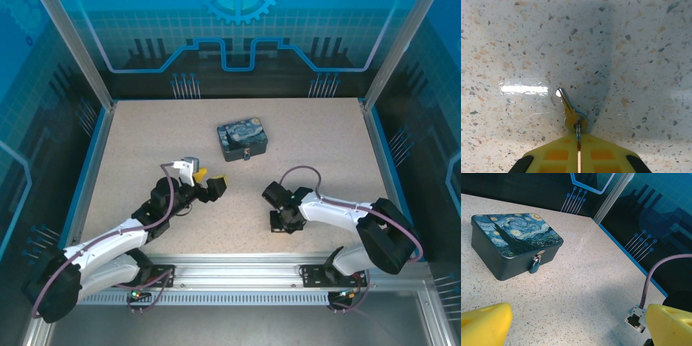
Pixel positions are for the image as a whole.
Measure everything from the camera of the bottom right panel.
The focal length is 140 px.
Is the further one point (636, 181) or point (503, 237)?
point (636, 181)

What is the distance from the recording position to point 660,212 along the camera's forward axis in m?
0.66

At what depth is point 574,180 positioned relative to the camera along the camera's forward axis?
24.58 inches

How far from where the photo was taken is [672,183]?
2.013 ft

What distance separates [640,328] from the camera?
0.861ft

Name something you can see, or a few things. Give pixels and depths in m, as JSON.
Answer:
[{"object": "padlock", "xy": [535, 265], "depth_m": 0.335}, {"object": "starry tin", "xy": [515, 241], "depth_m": 0.285}]

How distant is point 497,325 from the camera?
0.08 meters

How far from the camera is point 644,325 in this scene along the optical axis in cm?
25.3

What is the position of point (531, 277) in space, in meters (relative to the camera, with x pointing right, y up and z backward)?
(-0.107, -0.043, -0.338)

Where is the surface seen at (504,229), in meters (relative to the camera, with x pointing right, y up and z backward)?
(-0.152, 0.062, -0.293)

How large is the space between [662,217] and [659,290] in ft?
1.12

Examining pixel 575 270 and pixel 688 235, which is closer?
pixel 575 270

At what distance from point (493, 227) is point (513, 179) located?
0.31 meters

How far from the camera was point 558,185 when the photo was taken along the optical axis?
0.60m

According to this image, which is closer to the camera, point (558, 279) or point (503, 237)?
point (503, 237)

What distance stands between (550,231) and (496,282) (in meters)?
0.18

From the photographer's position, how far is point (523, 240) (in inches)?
11.78

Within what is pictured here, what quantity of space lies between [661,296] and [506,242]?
621mm
